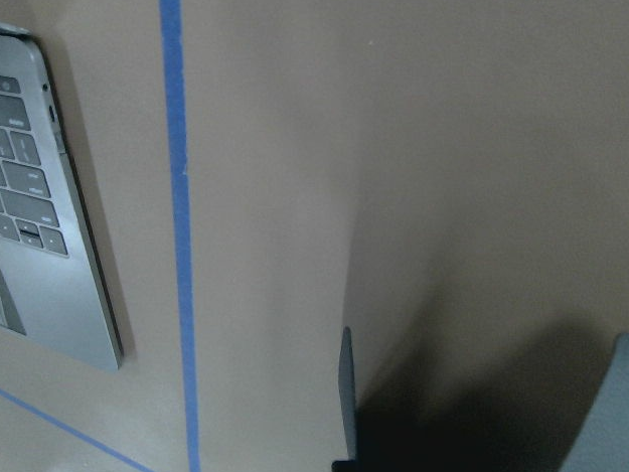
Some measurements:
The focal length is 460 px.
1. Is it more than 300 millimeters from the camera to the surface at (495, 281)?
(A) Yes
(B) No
(B)
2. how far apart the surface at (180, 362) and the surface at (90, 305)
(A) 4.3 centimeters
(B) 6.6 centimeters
(B)
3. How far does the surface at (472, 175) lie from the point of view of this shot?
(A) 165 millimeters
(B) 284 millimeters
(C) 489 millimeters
(A)
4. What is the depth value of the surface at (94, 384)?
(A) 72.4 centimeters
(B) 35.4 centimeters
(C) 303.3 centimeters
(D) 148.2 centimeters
(B)
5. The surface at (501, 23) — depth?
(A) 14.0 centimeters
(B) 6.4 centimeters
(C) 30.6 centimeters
(A)
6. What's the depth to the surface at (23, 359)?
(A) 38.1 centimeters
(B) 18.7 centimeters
(A)
